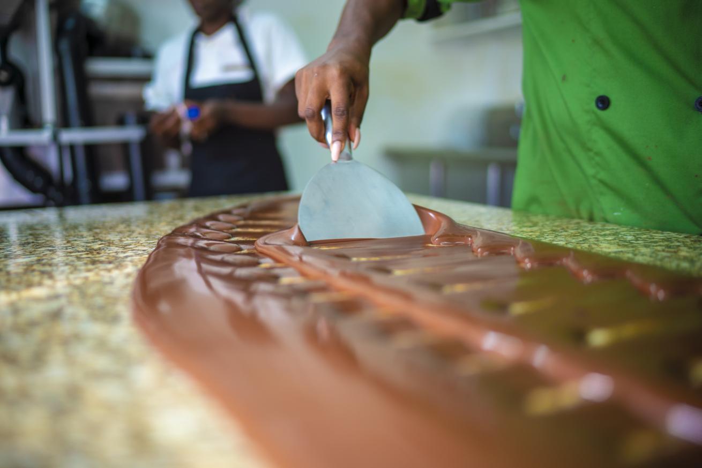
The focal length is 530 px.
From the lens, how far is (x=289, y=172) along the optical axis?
3791 mm

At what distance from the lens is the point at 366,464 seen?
12.1 inches

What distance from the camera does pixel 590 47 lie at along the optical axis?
115 cm

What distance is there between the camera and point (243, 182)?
7.72 feet

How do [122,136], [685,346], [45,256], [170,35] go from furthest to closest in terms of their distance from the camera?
[170,35]
[122,136]
[45,256]
[685,346]

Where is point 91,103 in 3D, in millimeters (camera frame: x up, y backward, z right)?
(722, -2947, -1438)

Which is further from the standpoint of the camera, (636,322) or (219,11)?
(219,11)

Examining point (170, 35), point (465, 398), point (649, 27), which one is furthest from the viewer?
point (170, 35)

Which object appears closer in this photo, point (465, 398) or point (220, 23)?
point (465, 398)

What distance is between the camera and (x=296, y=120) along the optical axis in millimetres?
2326

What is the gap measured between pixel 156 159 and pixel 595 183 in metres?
2.60

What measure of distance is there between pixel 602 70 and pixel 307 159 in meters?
2.83

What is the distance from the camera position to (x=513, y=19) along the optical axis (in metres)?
3.60

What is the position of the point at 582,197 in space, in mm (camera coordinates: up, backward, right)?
(85, -1237, 539)

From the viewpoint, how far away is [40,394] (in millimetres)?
384

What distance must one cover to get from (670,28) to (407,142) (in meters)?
3.39

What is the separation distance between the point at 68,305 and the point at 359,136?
65cm

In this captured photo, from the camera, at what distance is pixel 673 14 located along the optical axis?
1024 millimetres

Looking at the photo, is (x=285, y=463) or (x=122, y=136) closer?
(x=285, y=463)

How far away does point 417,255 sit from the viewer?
2.55 ft

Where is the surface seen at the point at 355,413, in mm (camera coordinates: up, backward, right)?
(-120, -354, 3)

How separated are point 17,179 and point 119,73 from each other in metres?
0.78

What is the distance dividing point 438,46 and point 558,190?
339 centimetres
